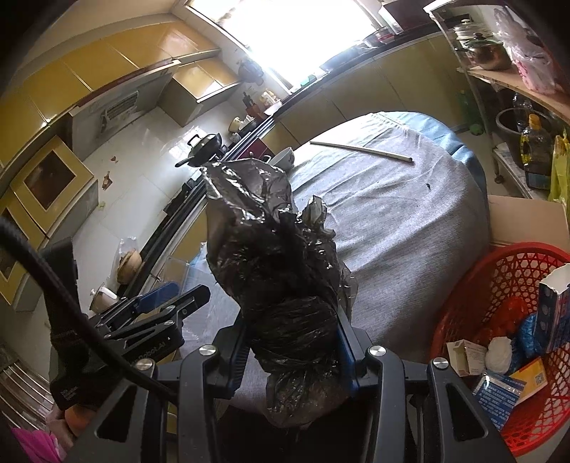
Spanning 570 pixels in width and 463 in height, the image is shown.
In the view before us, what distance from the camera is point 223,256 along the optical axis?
0.303 ft

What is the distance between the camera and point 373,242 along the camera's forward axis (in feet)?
0.868

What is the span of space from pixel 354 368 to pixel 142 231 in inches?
55.93

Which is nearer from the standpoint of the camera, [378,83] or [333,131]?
[333,131]

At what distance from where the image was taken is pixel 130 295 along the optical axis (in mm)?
588

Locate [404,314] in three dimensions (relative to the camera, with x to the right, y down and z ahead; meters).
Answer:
(0.108, 0.059, 0.179)

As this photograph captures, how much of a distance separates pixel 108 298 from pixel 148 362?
1.027 m

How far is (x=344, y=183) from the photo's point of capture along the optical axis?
404mm

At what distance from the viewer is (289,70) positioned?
61.53 inches

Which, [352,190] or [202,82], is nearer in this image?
[352,190]

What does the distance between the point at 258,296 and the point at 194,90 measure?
1817mm

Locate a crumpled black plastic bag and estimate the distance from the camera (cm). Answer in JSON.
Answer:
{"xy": [264, 228], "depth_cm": 9.0}

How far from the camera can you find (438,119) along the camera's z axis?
1.004m

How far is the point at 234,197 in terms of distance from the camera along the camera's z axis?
0.095 m

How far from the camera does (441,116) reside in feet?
3.214

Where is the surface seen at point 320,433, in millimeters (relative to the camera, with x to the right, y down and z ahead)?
(40, 235, 207)

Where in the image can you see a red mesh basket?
(499, 285)

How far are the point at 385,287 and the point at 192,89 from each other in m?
1.808

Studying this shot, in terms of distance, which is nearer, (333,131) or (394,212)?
(394,212)
